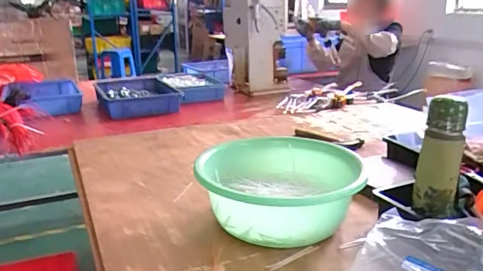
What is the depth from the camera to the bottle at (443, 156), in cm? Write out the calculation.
Opposite edges: (447, 95), (431, 218)
True size across the view ≈ 21.5 cm
Size in the image = √((447 − 431)² + (218 − 95)²) = 124 px
Focal length ≈ 440 px
Depth = focal length × true size / size in the image = 440 × 21.5 / 124 = 76.3 cm
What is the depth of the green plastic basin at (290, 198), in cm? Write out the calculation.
Opposite edges: (194, 175), (367, 175)
True size across the view ≈ 32.9 cm
Size in the image = 367 − 194 = 173 px
Depth = focal length × true size / size in the image = 440 × 32.9 / 173 = 83.7 cm
